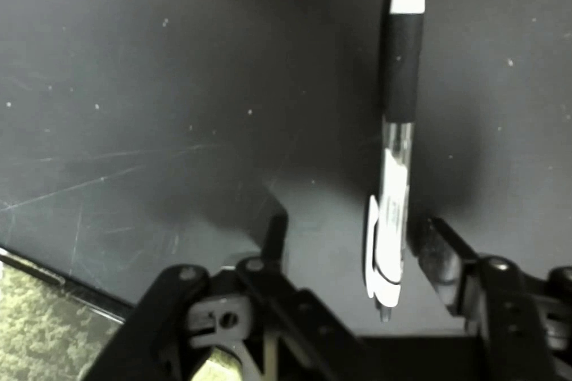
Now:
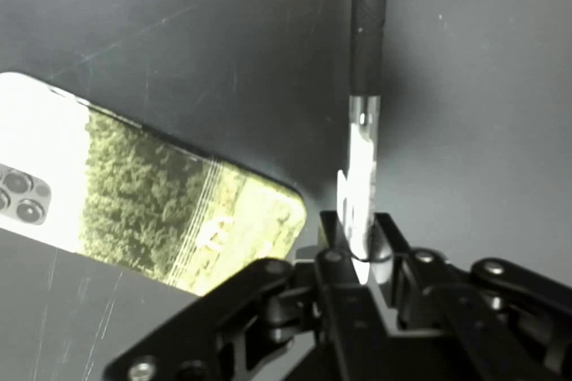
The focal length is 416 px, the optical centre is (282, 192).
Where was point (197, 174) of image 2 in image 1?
hidden
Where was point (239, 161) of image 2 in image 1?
hidden
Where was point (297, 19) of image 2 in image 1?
[248, 190]
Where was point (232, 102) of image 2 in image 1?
[171, 263]
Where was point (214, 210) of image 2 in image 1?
hidden
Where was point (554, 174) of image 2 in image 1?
hidden
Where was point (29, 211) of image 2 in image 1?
out of view
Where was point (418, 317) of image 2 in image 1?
on the gripper
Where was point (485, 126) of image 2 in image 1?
[439, 305]
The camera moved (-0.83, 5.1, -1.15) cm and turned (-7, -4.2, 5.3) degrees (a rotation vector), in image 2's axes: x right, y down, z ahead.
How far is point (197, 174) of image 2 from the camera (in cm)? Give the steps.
Same point in image 1: hidden, so can't triangulate
Estimated depth ≈ 19.0 cm
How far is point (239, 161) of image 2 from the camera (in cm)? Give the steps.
Same point in image 1: hidden, so can't triangulate
Estimated depth ≈ 19.8 cm
